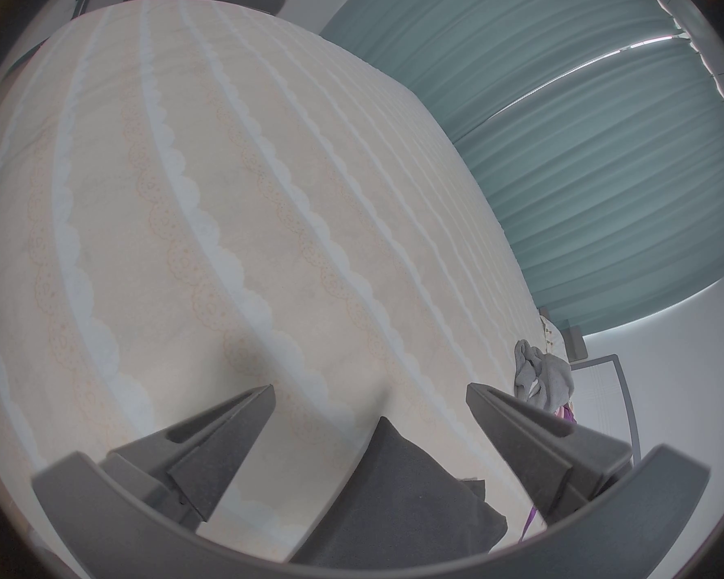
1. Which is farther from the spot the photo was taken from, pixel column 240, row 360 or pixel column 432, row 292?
Pixel column 432, row 292
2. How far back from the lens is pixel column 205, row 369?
Around 86 mm
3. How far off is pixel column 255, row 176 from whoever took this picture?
Around 136 mm
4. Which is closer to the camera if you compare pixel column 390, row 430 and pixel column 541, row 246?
Pixel column 390, row 430
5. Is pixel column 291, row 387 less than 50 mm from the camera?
Nope
